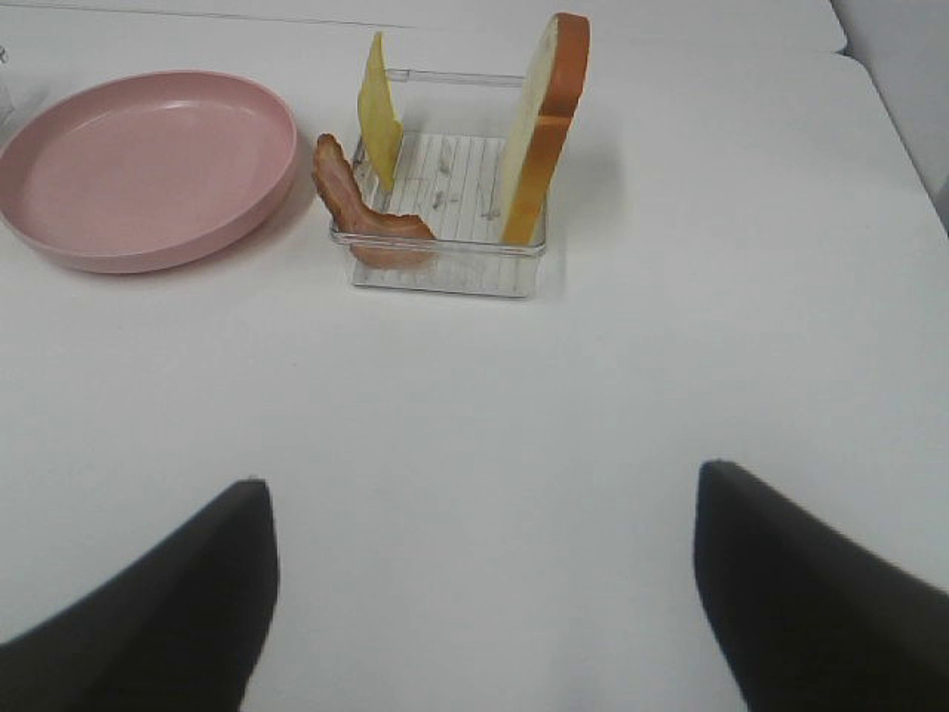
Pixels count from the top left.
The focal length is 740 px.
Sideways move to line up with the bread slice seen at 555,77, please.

It's 5.2 cm right.

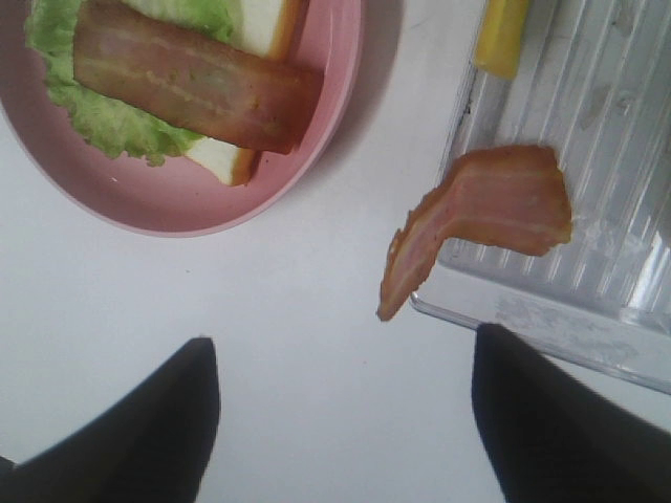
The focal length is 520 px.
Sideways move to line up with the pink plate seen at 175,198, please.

It's 8.4 cm left.

